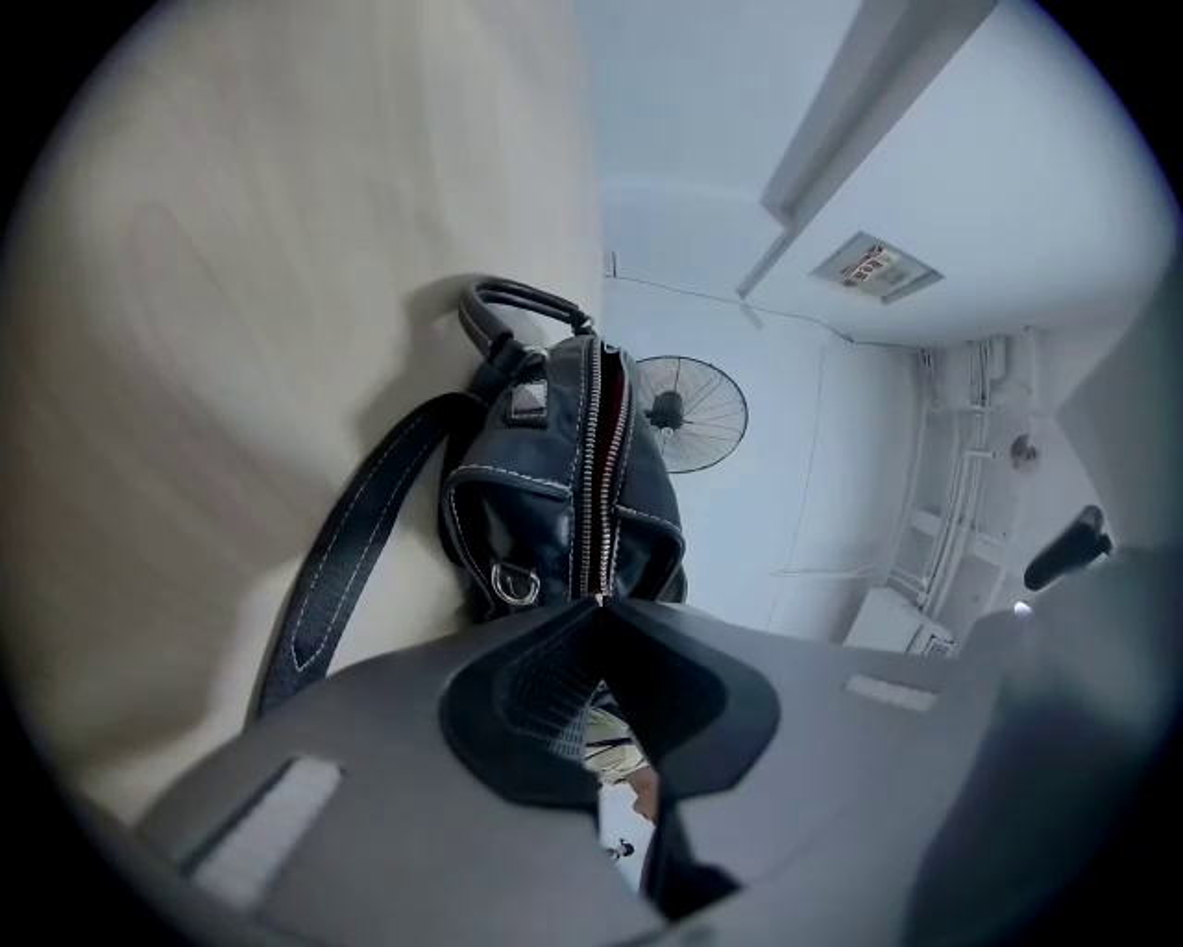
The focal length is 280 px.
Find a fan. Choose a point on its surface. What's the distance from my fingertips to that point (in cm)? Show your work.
Where the fingertips would meet: pixel (615, 592), depth: about 11.0 cm
Fan: pixel (695, 409), depth: about 129.9 cm
Forward = object depth - fingertip depth = 129.9 - 11.0 = 118.9 cm
Right of the fingertips: about 47.6 cm
Down from the fingertips: about -32.0 cm
Total distance = sqrt(forward^2 + right^2 + down^2) = sqrt(118.9^2 + 47.6^2 + (-32.0)^2) = 132.0 cm
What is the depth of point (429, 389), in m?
0.139
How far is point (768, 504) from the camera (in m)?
1.607
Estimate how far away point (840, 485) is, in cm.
154.8
